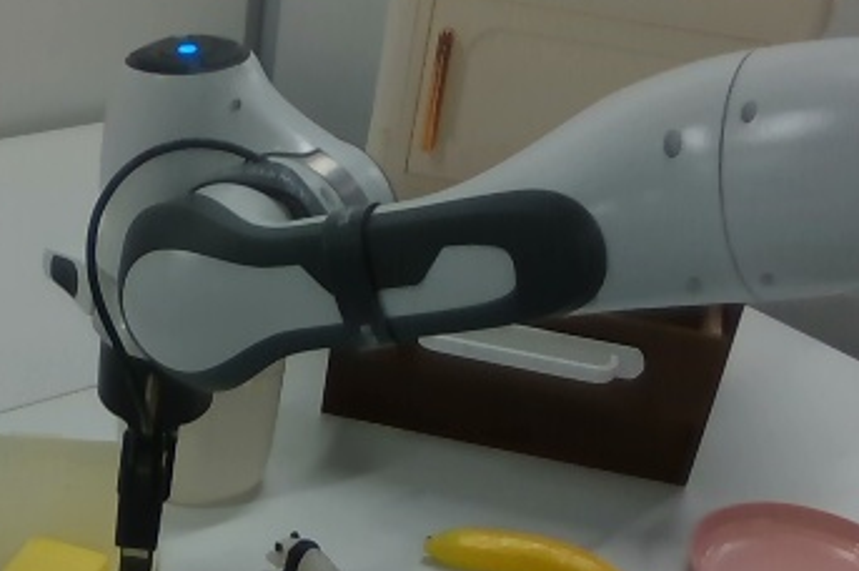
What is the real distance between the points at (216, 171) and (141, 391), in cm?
15.8
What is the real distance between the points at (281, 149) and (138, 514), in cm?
25.4
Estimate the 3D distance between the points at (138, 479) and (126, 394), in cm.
5.3
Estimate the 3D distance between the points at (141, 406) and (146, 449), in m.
0.032
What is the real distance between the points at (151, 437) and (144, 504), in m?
0.043
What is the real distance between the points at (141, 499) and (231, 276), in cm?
24.7
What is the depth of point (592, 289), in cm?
67.5
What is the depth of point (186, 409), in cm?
94.9
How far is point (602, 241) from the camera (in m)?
0.664
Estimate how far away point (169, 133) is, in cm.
82.4
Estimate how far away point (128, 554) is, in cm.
99.2
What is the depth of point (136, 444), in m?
0.959
